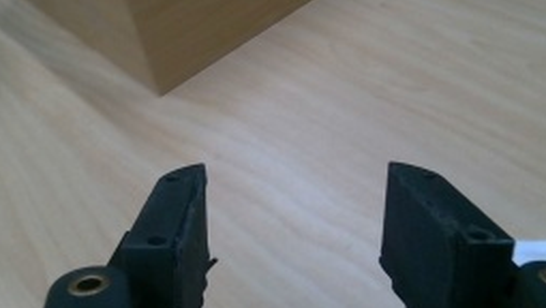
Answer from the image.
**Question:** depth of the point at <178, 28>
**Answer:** 29.0 cm

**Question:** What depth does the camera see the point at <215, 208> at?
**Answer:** 24.1 cm

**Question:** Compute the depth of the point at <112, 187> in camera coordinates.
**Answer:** 25.7 cm

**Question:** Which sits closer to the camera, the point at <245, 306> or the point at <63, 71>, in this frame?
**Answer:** the point at <245, 306>

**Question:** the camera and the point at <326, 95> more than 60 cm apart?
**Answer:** no

